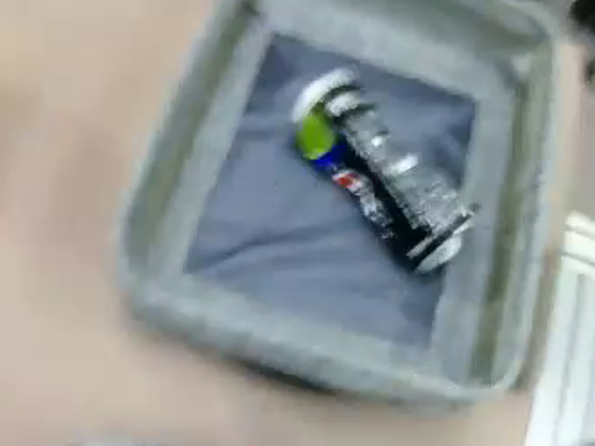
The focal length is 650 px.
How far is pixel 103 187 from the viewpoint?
16.68 inches

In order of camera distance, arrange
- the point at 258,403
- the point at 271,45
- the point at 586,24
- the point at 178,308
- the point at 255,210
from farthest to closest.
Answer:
the point at 586,24, the point at 271,45, the point at 255,210, the point at 258,403, the point at 178,308

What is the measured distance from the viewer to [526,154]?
413 millimetres

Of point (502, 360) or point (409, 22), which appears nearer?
point (502, 360)

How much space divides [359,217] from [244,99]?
0.116 metres

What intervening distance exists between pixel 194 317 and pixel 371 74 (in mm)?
256

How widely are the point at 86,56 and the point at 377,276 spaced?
0.270m

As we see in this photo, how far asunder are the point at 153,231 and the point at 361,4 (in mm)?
225

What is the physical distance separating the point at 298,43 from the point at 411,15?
0.086 meters

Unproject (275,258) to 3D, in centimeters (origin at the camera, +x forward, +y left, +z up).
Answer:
(41.1, 1.4, -2.2)

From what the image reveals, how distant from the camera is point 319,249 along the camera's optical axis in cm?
41.8

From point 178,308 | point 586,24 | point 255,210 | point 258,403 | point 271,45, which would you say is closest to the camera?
point 178,308

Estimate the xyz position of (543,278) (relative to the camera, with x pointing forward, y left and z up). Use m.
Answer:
(0.432, -0.172, -0.036)

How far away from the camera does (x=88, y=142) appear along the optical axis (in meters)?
0.436

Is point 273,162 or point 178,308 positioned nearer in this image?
point 178,308

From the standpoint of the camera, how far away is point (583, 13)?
1.517 meters

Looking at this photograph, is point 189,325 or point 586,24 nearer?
point 189,325

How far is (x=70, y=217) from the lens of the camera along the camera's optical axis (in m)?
0.412

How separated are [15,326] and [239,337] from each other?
0.527ft

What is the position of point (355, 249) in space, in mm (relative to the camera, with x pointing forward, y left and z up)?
(421, -38, -17)

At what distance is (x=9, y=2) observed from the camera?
48.3 cm

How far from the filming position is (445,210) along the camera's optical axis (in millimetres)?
393

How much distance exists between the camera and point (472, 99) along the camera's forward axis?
0.477 metres
